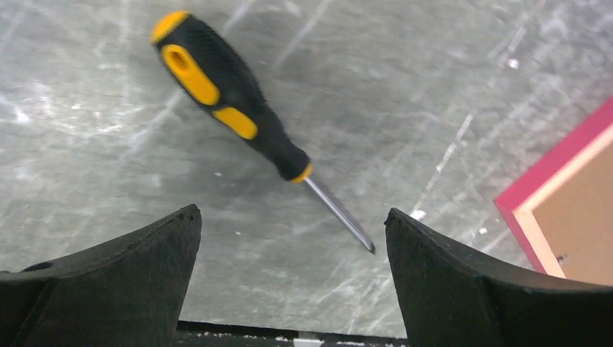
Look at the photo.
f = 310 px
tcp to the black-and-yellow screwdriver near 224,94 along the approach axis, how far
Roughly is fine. around 3 centimeters
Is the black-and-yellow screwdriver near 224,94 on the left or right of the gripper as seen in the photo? left
